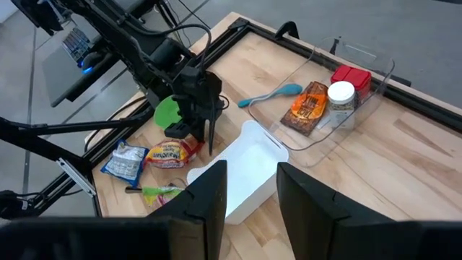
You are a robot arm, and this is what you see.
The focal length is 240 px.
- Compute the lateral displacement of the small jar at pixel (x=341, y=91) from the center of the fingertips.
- 7.4 in right
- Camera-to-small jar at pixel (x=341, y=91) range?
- approx. 16.7 in
